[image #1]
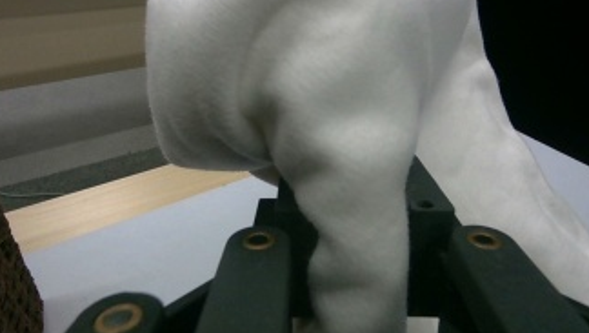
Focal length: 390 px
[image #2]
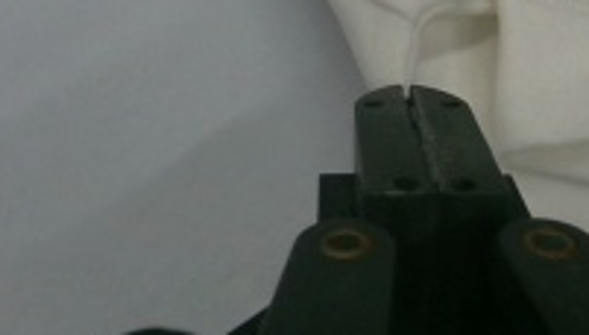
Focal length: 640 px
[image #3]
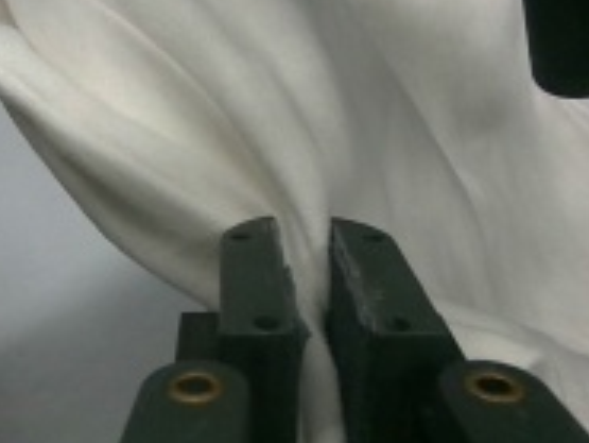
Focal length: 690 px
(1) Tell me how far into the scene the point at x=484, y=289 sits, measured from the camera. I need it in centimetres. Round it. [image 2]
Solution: 8cm
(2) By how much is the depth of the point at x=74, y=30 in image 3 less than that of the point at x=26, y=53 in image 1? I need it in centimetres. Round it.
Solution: 124cm
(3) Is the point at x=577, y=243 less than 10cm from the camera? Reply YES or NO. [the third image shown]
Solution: NO
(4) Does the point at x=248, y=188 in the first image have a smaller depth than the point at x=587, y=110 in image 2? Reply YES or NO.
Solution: NO
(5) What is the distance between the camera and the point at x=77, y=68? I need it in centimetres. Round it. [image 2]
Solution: 14cm
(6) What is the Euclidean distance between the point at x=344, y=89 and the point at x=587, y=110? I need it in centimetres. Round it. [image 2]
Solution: 5cm
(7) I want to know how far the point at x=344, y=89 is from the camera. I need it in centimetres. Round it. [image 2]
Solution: 13cm
